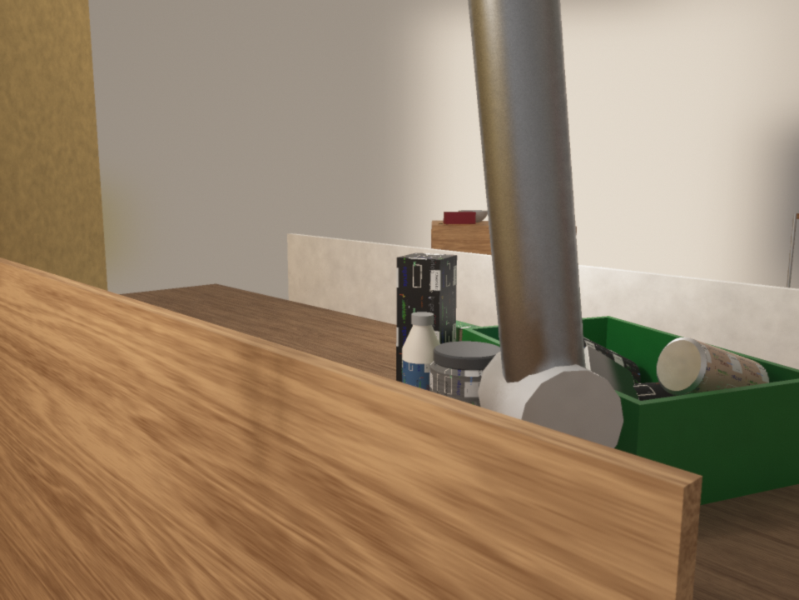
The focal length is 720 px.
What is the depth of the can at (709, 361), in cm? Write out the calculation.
Physical span ≈ 10.3 cm
Edge pixels: (657, 369), (745, 357)
Span in the image = √((745 - 657)² + (369 - 357)²) = 89 px
Distance from the camera = focal length × physical span / span in the image = 720 × 10.3 / 89 = 83.3 cm
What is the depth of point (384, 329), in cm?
160.6
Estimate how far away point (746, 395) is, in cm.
75.7
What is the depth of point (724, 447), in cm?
75.8
